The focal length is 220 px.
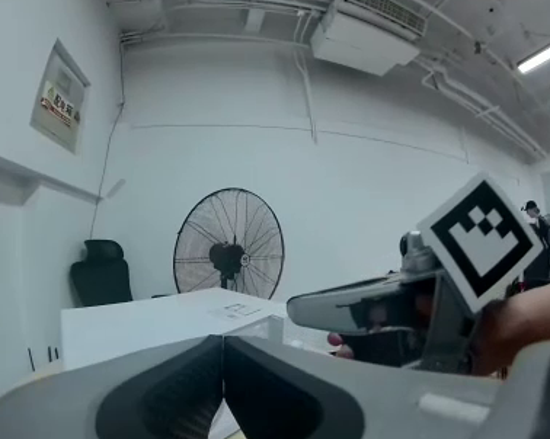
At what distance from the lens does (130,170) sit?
58.18 inches

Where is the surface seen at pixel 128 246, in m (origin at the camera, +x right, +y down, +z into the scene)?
(-1.100, 0.203, 1.421)

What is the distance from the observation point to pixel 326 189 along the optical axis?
2007 mm

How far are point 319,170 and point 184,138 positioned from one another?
1203 mm

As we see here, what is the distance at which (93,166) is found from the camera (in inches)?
46.00

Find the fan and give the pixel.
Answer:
[229,247]

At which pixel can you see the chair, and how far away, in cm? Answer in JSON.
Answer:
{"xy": [104, 274], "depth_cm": 110.4}

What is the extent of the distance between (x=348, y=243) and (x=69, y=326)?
80.95 inches

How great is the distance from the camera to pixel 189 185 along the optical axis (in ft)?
5.329

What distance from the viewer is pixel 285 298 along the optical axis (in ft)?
5.881

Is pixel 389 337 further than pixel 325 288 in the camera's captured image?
No

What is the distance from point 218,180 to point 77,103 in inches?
45.49

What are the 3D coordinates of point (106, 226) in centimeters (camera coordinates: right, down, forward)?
(-127.5, 4.1, 137.1)

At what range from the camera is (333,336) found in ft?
0.648

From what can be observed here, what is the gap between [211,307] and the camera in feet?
1.453

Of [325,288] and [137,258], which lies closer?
[137,258]

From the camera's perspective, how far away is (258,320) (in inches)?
15.46

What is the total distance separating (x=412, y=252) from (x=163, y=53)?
2.451 meters
